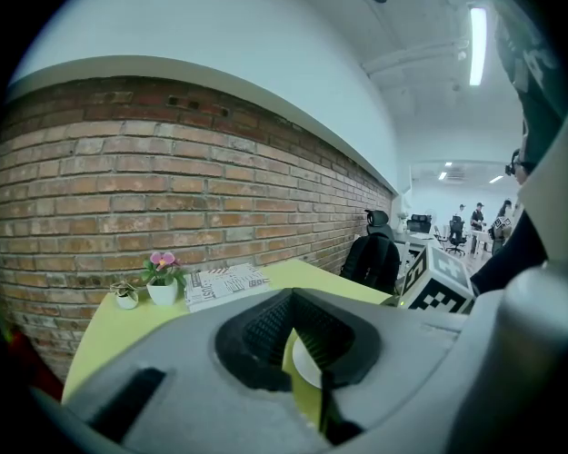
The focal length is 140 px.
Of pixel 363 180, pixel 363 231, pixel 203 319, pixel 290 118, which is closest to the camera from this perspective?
pixel 203 319

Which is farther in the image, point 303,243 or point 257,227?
point 303,243

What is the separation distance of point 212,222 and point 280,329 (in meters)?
0.45

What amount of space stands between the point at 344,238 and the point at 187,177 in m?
1.08

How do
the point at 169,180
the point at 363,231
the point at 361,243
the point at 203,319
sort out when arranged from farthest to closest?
the point at 363,231, the point at 361,243, the point at 169,180, the point at 203,319

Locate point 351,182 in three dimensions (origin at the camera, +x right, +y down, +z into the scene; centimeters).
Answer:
(55.3, -36.3, 102.8)

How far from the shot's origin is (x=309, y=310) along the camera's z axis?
0.09 m

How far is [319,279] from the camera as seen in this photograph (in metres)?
0.51

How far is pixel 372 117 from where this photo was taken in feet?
3.21

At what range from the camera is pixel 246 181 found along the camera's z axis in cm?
50.6

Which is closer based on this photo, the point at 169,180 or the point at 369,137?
the point at 169,180

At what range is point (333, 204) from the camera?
2.936 ft

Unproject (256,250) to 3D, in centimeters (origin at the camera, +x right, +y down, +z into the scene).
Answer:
(-11.5, 9.8, 57.2)

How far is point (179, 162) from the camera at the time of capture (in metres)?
0.35

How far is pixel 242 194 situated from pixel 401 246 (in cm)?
89.4

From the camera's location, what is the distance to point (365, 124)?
866 millimetres

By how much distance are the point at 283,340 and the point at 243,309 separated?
4.2cm

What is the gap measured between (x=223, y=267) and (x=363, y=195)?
4.369 ft

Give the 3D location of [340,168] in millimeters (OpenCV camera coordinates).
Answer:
(409, -427, 907)

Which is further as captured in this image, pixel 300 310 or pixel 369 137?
pixel 369 137

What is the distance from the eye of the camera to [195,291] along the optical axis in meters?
0.32

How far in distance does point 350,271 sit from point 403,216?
4.897 feet

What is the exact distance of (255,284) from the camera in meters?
0.40
